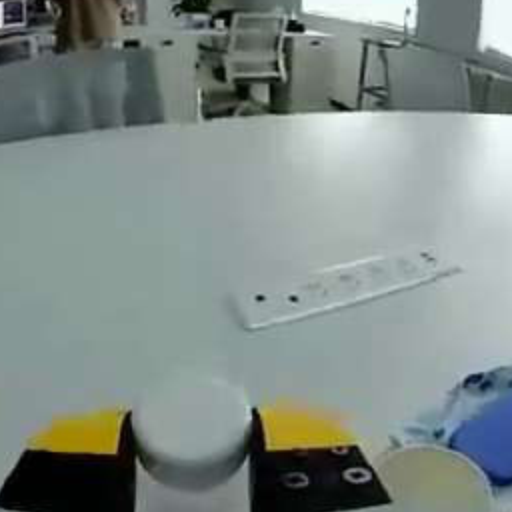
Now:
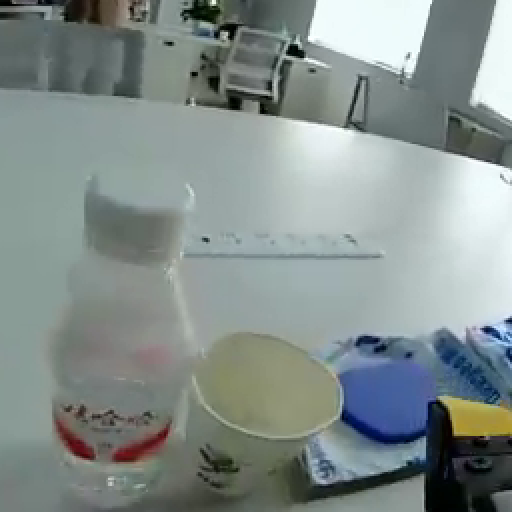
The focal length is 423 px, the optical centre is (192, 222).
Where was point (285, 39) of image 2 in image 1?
[281, 16]
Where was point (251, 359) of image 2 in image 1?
[397, 470]
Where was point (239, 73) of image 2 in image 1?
[242, 59]
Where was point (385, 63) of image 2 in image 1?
[385, 21]
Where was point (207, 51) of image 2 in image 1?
[203, 40]
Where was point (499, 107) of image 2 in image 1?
[507, 49]
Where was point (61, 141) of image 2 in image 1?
[98, 196]
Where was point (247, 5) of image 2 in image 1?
out of view
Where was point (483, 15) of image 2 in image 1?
out of view
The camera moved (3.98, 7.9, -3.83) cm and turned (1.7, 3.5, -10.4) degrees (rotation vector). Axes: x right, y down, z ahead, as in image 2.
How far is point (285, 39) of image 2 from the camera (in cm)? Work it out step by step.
Match in image 1: (281, 16)
Lens distortion: too large to triangulate
Depth by eye ≈ 305.2 cm
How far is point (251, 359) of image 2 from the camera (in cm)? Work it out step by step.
Match in image 1: (397, 470)
Lens distortion: too large to triangulate
Depth by eye ≈ 21.3 cm
